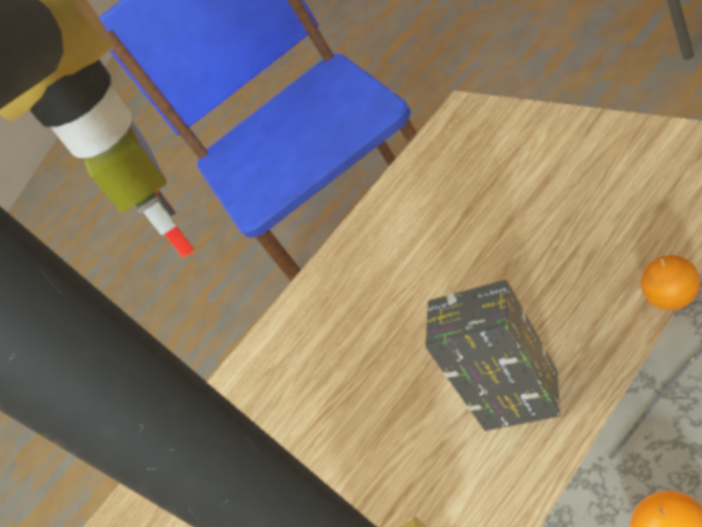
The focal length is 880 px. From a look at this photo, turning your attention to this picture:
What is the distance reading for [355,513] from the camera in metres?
0.65

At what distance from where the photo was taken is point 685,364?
36.58 inches

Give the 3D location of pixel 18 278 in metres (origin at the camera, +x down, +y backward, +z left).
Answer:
(0.007, -0.380, 0.143)

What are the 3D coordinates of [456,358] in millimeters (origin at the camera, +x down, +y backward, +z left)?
(98, -908, -109)

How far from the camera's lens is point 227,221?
2802mm

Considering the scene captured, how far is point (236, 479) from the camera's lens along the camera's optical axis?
51.5cm

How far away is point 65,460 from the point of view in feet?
7.86

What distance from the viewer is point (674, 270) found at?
95.4 centimetres

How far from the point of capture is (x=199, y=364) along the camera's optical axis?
238.9 centimetres

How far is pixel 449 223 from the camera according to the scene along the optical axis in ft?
4.18

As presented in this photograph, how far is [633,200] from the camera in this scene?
1131mm

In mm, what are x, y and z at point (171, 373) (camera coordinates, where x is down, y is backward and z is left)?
(58, -468, 96)
